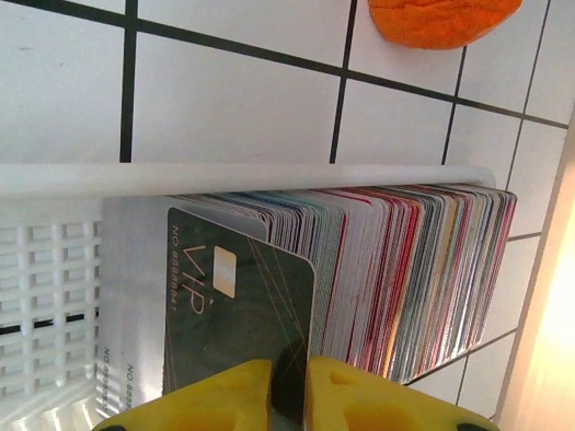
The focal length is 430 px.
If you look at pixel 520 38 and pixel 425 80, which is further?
pixel 520 38

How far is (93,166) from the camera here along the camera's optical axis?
100mm

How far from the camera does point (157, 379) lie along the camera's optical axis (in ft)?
0.41

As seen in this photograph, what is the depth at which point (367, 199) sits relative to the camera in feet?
0.49

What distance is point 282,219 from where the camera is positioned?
11.6 centimetres

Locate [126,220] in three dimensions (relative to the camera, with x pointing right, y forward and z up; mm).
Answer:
(-49, 129, -2)

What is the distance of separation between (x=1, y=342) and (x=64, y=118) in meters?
0.07

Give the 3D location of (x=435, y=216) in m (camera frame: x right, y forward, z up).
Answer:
(0.058, 0.170, 0.000)

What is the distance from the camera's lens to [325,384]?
0.08 meters

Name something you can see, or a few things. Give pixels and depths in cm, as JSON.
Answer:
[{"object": "white tray", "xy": [21, 283], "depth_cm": 12.9}, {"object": "dark card", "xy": [236, 294], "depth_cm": 9.7}]

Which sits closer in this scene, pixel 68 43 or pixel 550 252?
pixel 68 43

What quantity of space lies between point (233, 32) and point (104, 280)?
0.328ft

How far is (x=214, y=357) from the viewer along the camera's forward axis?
104mm

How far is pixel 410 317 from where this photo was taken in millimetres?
177

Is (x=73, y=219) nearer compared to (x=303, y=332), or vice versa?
(x=303, y=332)

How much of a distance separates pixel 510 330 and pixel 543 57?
25.2 centimetres

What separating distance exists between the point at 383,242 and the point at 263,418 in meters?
0.10

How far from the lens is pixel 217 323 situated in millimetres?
101
